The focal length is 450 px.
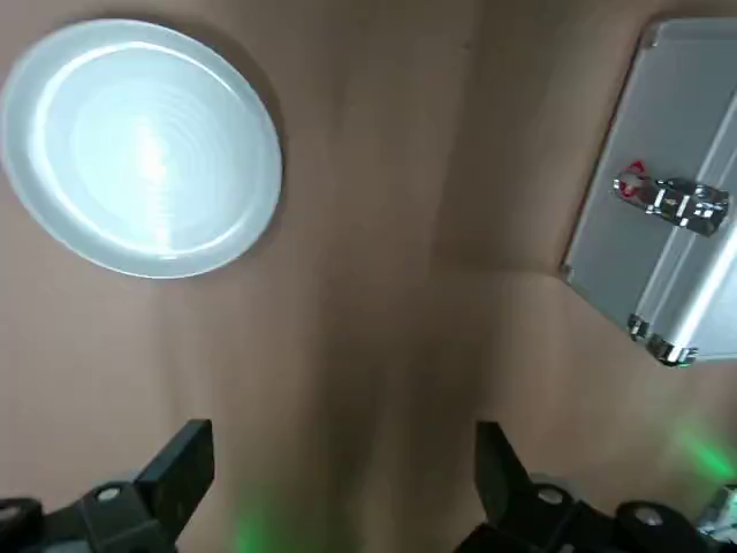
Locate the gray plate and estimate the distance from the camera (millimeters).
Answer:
[141, 146], 327 millimeters

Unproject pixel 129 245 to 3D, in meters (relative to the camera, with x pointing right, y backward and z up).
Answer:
(-0.195, -0.359, 0.030)

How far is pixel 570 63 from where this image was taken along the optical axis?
1.235 ft

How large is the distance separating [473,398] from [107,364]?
0.403 m

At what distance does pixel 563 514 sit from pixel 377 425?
1.522 feet

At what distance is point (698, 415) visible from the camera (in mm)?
694

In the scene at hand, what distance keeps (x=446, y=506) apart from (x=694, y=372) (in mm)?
408

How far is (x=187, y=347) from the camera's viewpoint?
423mm

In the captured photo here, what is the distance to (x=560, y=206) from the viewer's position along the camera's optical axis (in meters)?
0.444

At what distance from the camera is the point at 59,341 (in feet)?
1.282

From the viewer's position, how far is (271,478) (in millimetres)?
538

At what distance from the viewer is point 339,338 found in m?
0.460

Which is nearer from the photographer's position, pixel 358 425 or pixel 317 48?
pixel 317 48

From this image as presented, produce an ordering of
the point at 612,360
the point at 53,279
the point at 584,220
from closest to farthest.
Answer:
the point at 53,279, the point at 584,220, the point at 612,360

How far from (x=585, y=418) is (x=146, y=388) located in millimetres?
564

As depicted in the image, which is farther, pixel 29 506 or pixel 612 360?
pixel 612 360

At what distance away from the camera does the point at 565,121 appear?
15.80 inches

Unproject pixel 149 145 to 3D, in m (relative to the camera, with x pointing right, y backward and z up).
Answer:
(-0.164, -0.328, 0.101)
